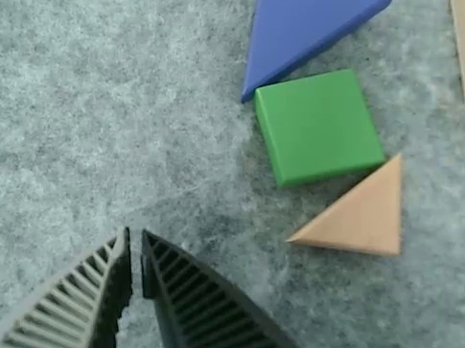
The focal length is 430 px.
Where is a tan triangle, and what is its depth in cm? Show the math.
Position in the image: (360, 221)
Edge pixels: (342, 196), (387, 255)
Size in the image = sqrt((387 - 342)**2 + (255 - 196)**2) = 74 px
Real size ~ 2.3 cm
Distance = focal length * real size / size in the image = 430 * 2.3 / 74 = 13.4 cm
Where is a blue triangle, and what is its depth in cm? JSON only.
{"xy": [303, 26], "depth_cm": 15.5}
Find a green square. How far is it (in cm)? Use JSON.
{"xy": [317, 126], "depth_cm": 14.6}
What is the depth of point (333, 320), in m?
0.142
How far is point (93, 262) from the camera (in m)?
0.114
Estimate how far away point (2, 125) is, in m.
0.162
